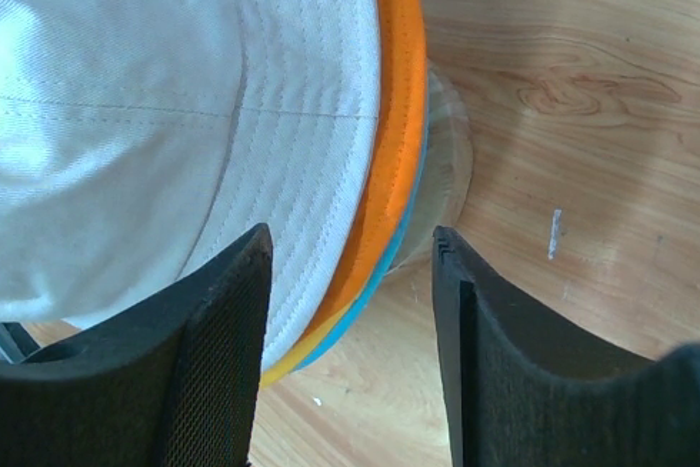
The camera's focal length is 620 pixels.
The side-to-side move that centers the gripper on the hat at [79, 54] is 3.0 in left.
The remaining forward travel before the fingers are even with the hat at [79, 54] is 2.0 in.
